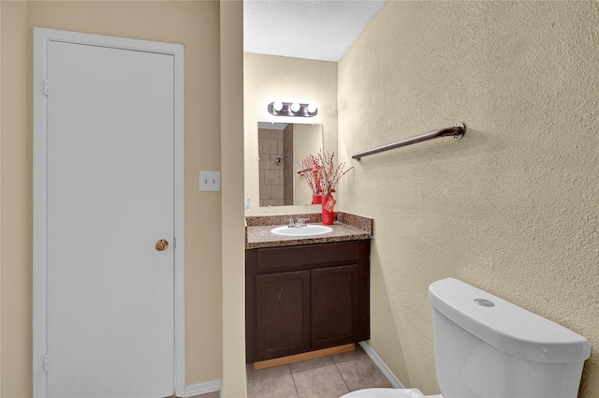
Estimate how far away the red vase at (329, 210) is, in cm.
229.1
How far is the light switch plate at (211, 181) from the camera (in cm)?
158.0
